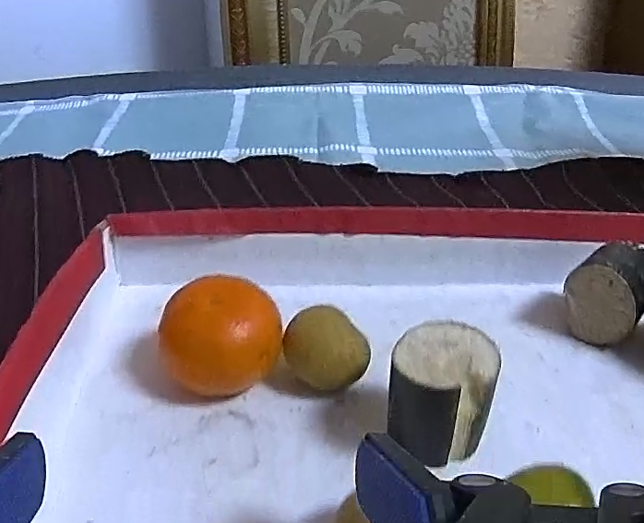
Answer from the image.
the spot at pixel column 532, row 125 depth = 19.0 inches
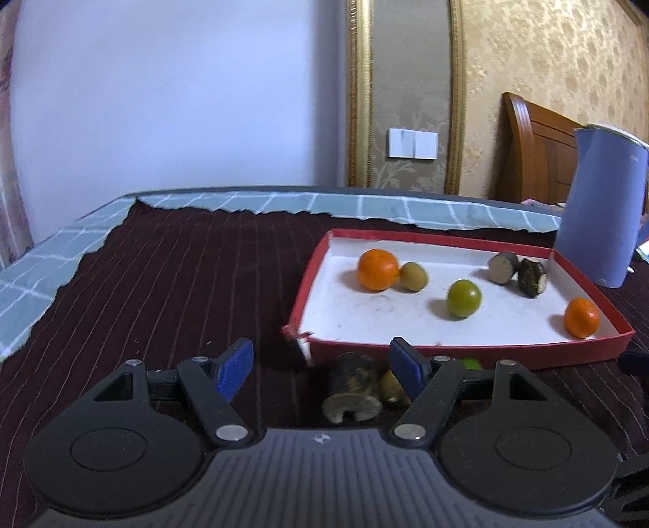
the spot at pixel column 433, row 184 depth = 36.9 inches
